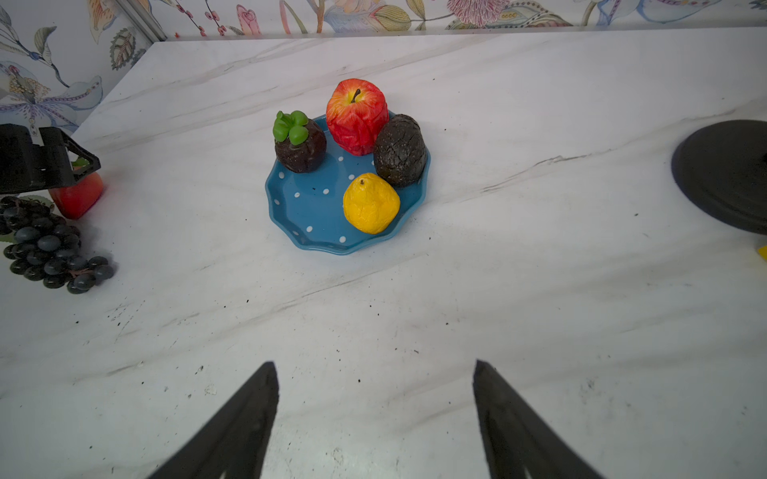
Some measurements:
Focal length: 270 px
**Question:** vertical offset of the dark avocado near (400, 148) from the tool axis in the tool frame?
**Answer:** In the end effector's frame, the vertical correction needed to align with the dark avocado near (400, 148) is 1.4 inches up.

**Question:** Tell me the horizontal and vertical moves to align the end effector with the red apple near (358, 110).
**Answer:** Go 0.8 inches to the left and 2.6 inches up.

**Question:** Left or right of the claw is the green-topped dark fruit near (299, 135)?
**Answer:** I'm going with left.

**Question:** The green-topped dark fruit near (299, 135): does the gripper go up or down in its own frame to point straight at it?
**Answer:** To aim directly at the green-topped dark fruit near (299, 135), the end effector must shift, in its own frame, up.

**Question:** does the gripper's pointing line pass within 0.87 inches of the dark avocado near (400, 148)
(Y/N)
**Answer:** N

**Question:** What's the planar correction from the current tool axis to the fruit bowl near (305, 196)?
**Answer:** The sideways and vertical offset from the gripper's axis to the fruit bowl near (305, 196) is 3.5 inches to the left and 1.0 inches down.

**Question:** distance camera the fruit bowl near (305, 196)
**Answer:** 13.0 inches or so.

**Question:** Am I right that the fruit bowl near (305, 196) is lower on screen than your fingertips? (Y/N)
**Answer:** N.

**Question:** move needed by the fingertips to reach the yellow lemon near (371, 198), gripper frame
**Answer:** Estimate: 0.2 inches to the left, 0.0 inches up and 6.8 inches forward.

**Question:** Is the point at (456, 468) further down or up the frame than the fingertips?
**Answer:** The point at (456, 468) is further down in the frame.

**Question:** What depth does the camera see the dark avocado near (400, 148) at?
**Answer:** Estimated at 10.4 inches.

